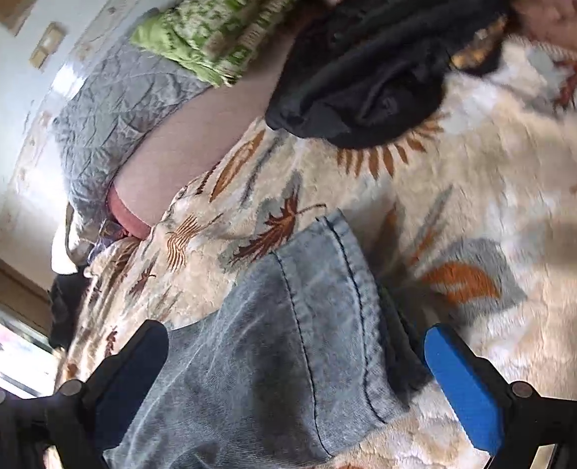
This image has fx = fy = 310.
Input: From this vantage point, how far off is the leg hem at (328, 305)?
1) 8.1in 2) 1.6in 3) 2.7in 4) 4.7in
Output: 1) 8.1in
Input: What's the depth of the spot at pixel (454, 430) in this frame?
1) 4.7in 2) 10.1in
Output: 1) 4.7in
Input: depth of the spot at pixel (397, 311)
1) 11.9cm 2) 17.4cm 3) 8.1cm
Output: 2) 17.4cm
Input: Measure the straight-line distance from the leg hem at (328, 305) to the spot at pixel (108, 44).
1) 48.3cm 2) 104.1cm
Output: 2) 104.1cm
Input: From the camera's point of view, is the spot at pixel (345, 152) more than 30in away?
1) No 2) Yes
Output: 1) No
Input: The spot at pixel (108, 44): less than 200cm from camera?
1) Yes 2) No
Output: 1) Yes
